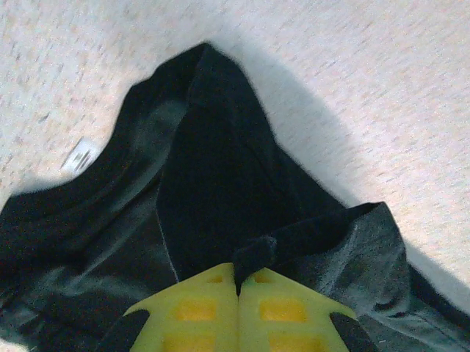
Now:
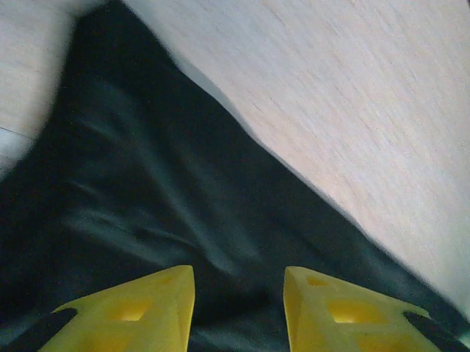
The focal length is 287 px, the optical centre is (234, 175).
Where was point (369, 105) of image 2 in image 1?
[397, 55]
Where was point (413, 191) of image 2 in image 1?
[462, 144]
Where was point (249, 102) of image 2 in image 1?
[282, 47]
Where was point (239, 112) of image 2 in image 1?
[274, 54]
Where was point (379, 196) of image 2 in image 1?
[420, 142]
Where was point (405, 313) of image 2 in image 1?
on the gripper
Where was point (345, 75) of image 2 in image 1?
[370, 28]
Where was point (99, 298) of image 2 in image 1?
on the gripper
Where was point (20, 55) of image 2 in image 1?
[128, 11]
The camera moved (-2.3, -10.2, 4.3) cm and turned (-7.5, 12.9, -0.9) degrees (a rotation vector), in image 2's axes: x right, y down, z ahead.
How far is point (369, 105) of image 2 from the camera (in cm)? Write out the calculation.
Same point in image 1: (397, 55)
Lens distortion: small
With the camera's turn undone = (397, 55) rotated by (7.5, -12.9, 0.9) degrees = (329, 25)
Disparity in y = 25 - 105 = -80 px
Pixels from centre = 25 - 175 = -150 px
Depth = (focal length · move down - pixels from centre · move ahead) / disparity = (287 · (-10.2) - (-150) · 4.3) / (-80) = (-2927.4 - (-645)) / (-80) = -2282.4 / (-80) = 28.5 cm
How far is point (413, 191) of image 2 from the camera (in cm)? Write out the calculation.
Same point in image 1: (462, 144)
Lens distortion: small
With the camera's turn undone = (462, 144) rotated by (7.5, -12.9, 0.9) degrees = (375, 115)
Disparity in y = 115 - 191 = -76 px
Pixels from centre = 115 - 175 = -60 px
Depth = (focal length · move down - pixels from centre · move ahead) / disparity = (287 · (-10.2) - (-60) · 4.3) / (-76) = (-2927.4 - (-258)) / (-76) = -2669.4 / (-76) = 35.1 cm
